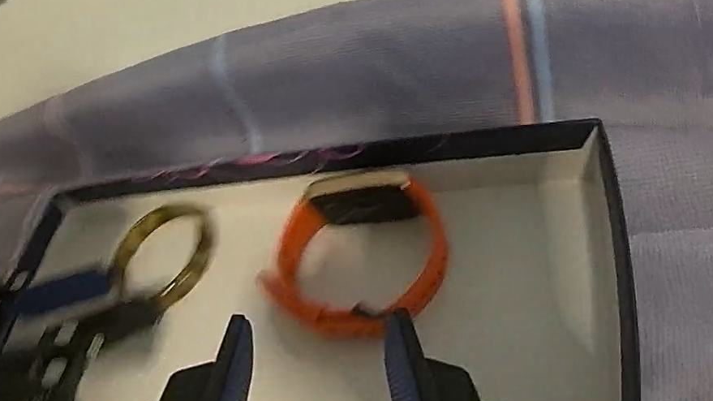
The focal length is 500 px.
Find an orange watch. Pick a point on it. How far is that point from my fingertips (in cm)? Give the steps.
Where the fingertips would meet: pixel (319, 342), depth ≈ 12.9 cm
Orange watch: pixel (351, 199), depth ≈ 19.1 cm
Ahead = object depth − fingertip depth = 19.1 − 12.9 = 6.2 cm
Right of the fingertips ≈ 1.3 cm
Down from the fingertips ≈ -3.9 cm
Straight-line distance = √(ahead² + right² + down²) = √(6.2² + 1.3² + (-3.9)²) = 7.4 cm
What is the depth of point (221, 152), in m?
0.323
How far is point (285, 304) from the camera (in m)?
0.179
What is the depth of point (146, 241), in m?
0.253
